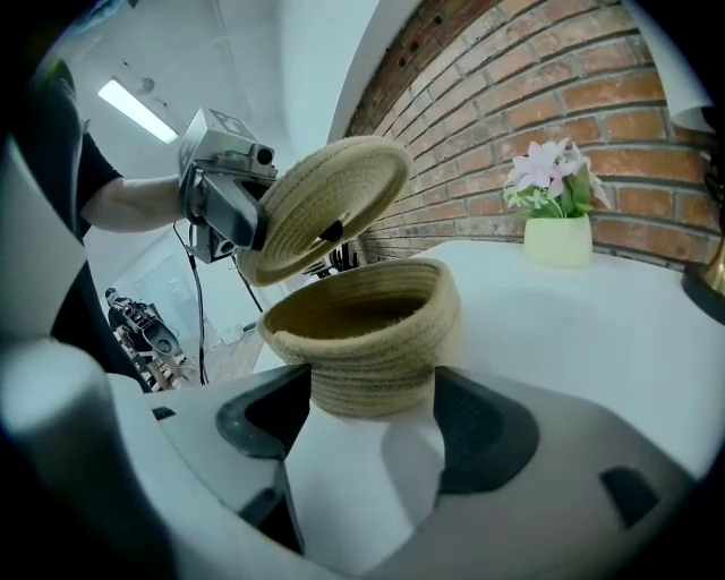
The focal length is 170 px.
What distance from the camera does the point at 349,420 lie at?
0.127 meters

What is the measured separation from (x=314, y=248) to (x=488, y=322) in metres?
0.222

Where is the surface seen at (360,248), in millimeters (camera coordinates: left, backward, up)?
(45, -1641, 361)

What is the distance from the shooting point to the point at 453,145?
1.190 feet

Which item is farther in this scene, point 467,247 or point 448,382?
point 467,247

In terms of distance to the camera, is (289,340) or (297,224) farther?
(297,224)

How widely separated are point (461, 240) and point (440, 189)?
18.3cm

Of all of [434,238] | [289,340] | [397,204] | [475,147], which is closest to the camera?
[289,340]

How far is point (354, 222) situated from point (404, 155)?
0.085 metres

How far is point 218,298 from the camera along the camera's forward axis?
2414 mm

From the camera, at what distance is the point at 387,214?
89.1 cm

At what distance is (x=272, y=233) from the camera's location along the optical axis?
100mm

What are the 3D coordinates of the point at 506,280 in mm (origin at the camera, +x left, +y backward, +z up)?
(-228, -229, 8)

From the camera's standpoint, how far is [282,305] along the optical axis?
0.211 meters

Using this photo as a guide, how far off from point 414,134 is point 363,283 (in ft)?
1.944

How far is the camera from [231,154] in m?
0.115

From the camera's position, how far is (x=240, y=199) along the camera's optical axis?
89 mm
